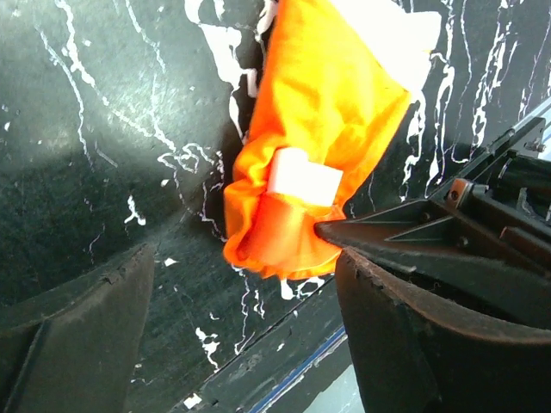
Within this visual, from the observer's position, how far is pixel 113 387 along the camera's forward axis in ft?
0.334

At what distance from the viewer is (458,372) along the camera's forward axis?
0.064 m

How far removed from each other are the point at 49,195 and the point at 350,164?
147 mm

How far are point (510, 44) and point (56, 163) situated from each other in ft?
1.287

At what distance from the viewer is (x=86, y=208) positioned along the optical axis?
0.151 meters

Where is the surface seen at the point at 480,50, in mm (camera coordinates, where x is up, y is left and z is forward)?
(131, -171, 322)

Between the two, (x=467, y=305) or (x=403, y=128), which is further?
(x=403, y=128)

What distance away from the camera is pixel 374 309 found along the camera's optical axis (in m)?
0.104

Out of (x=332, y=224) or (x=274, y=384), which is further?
(x=274, y=384)

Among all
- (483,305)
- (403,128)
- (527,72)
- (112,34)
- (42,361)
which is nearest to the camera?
(42,361)

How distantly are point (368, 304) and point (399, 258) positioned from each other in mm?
98

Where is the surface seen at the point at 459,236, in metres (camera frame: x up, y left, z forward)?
(-0.017, -0.104, 0.217)

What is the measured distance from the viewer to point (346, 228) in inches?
8.47

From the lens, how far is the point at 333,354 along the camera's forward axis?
13.17 inches

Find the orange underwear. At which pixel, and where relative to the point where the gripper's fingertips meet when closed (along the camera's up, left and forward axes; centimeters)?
(316,129), offset (5.7, -3.3, 3.5)

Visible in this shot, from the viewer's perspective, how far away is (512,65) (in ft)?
1.222

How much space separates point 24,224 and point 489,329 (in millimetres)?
153

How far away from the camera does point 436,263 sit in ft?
0.641
